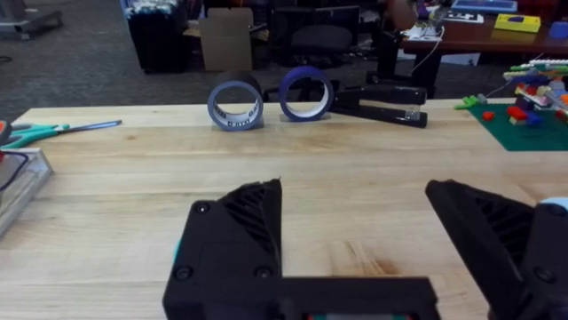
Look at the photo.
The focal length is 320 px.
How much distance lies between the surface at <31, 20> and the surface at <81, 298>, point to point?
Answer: about 5.47 metres
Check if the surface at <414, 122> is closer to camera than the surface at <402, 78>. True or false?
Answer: true
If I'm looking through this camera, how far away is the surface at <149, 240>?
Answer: about 0.38 metres
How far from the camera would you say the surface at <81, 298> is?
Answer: about 0.32 metres
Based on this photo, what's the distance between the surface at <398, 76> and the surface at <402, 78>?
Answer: about 0.05 metres
